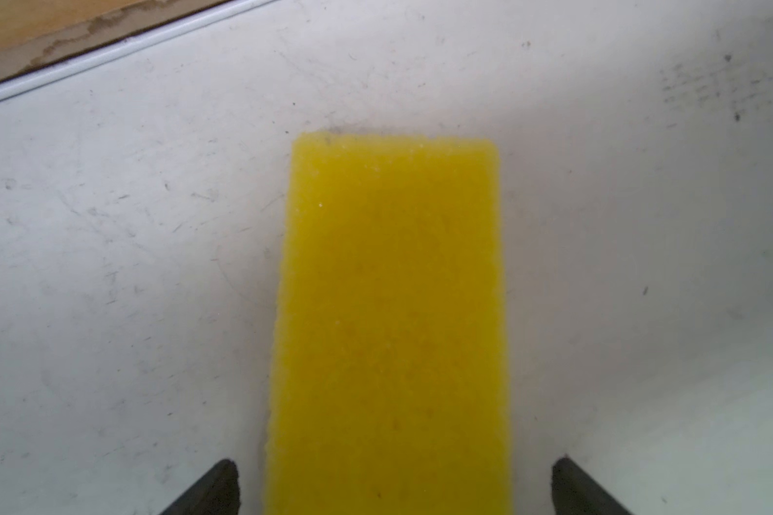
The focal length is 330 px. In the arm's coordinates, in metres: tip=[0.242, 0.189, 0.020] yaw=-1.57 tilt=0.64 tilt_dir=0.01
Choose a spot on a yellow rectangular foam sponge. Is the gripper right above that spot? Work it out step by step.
Yellow rectangular foam sponge: pixel (389, 468)
Spot straight below the gripper: (393, 458)
Error right in the image ≈ -0.001 m
Error up in the image ≈ -0.003 m
Image right, in the arm's axes = (cos(yaw), sin(yaw)) = (cos(-1.57), sin(-1.57)) = (0.001, -1.000)
Image up, in the arm's axes = (-sin(yaw), cos(yaw)) = (1.000, 0.001)
Move = error right * image right + error up * image up = -0.001 * (0.001, -1.000) + (-0.003) * (1.000, 0.001) = (-0.003, 0.001) m
Target = tip + move = (0.242, 0.189) + (-0.003, 0.001) = (0.239, 0.190) m
Distance to move = sqrt((-0.003)^2 + 0.001^2) = 0.003 m
Lined up (within 0.02 m)? 0.003 < 0.02, so yes
